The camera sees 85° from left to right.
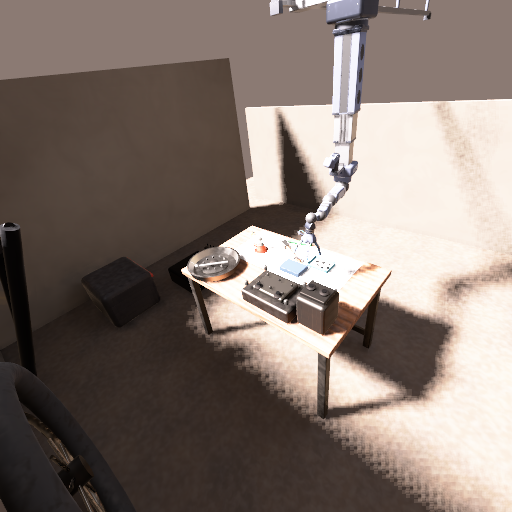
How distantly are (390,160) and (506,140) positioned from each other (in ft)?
3.691

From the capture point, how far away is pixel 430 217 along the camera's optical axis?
361.5 centimetres

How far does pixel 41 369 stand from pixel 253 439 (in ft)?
7.087

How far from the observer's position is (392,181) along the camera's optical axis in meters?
3.714

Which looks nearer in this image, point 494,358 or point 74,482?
point 74,482

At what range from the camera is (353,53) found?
64.96 inches

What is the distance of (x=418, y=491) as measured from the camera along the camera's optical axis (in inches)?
63.20

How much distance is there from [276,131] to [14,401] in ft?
14.968

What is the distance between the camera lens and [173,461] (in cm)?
187.7

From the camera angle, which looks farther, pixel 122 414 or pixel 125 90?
pixel 125 90

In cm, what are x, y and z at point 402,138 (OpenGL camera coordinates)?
(179.1, 143.6, -339.1)

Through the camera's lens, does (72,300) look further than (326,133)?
No

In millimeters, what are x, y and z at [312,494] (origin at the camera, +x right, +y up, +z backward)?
(336, -1418, -1650)

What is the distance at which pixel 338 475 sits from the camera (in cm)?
171.0

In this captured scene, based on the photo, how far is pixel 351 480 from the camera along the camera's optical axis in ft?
5.520

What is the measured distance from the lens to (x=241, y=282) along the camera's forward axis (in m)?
2.109

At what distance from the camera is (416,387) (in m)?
2.097

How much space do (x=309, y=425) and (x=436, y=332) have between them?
4.697 ft

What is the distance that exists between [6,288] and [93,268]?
1.242 meters

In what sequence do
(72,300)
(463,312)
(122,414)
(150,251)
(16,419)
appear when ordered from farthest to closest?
(150,251) → (72,300) → (463,312) → (122,414) → (16,419)

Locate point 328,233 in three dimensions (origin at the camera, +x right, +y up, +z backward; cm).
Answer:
(107.2, 33.3, -410.0)

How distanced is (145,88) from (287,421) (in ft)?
12.052

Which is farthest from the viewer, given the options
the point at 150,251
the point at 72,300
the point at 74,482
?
the point at 150,251
